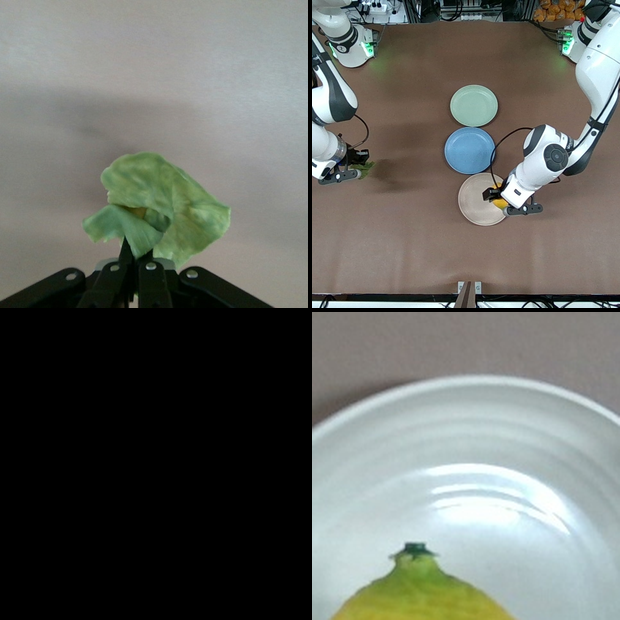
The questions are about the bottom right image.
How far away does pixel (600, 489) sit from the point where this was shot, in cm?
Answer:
22.3 centimeters.
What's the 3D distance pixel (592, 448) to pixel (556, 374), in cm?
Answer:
3.5 centimeters.
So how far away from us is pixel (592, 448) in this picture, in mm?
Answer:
216 millimeters.
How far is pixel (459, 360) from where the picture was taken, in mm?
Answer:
220 millimeters.
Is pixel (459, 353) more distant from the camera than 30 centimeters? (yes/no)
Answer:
No.
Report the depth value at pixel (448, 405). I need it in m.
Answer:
0.198 meters.
